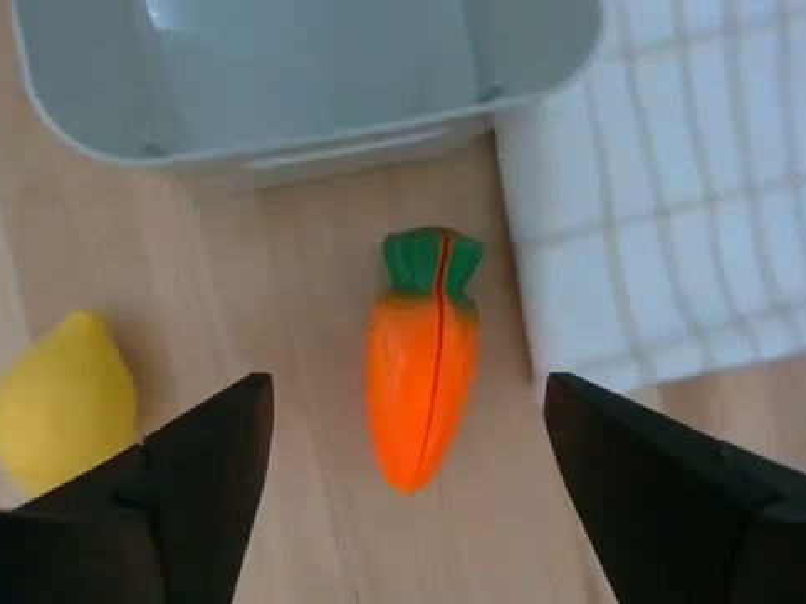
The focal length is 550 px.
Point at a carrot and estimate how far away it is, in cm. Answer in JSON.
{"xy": [422, 334], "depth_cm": 17.2}
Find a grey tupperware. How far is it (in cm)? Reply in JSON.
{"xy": [284, 89], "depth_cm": 20.0}
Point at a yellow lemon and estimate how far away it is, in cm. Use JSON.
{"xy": [61, 421], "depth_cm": 16.3}
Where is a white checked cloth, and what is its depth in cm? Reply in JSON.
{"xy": [702, 165], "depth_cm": 20.4}
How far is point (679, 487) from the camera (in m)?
0.069
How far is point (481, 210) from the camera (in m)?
0.208
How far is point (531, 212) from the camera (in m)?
0.191
